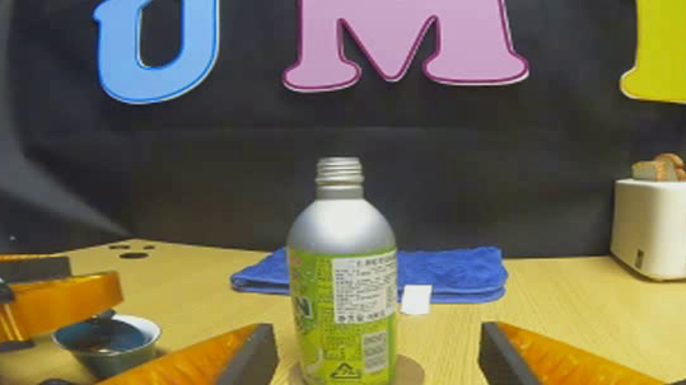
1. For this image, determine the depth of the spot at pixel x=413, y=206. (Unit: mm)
approximately 616 millimetres
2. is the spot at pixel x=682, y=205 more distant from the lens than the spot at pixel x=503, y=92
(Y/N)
N
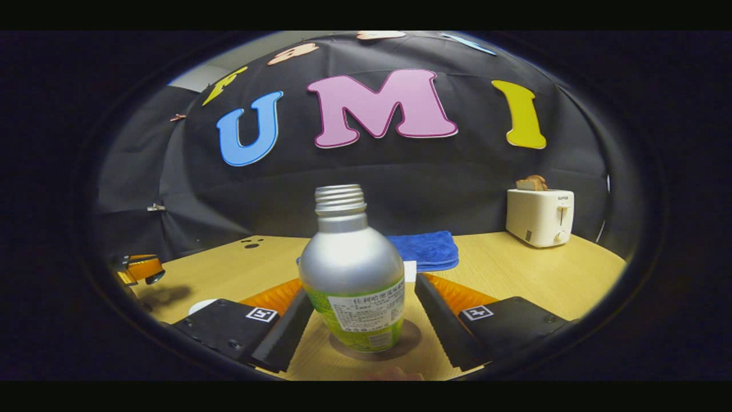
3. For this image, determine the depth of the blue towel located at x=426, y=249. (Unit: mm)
approximately 372 millimetres
